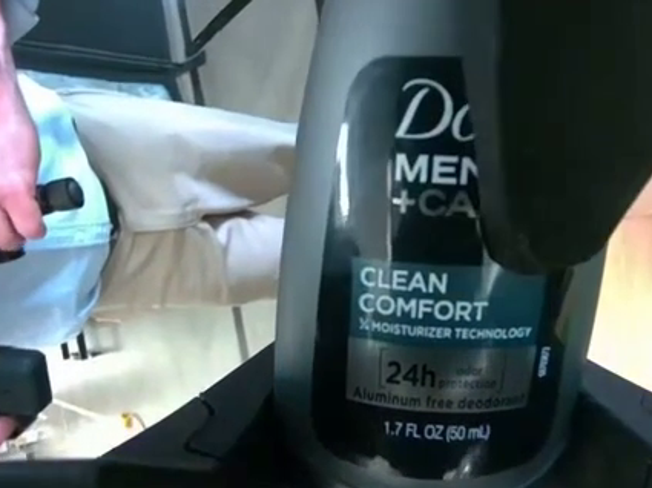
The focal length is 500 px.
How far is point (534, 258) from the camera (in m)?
0.049
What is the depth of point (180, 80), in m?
2.353
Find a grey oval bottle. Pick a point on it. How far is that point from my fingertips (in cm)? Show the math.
Where the fingertips would meet: at (416, 360), depth ≈ 10.9 cm
Grey oval bottle: at (433, 342), depth ≈ 5.8 cm
Ahead = object depth - fingertip depth = 5.8 - 10.9 = -5.1 cm
Right of the fingertips ≈ -0.3 cm
Down from the fingertips ≈ -1.1 cm
Distance = √(ahead² + right² + down²) = √((-5.1)² + (-0.3)² + (-1.1)²) = 5.2 cm
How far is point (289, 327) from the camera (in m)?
0.066
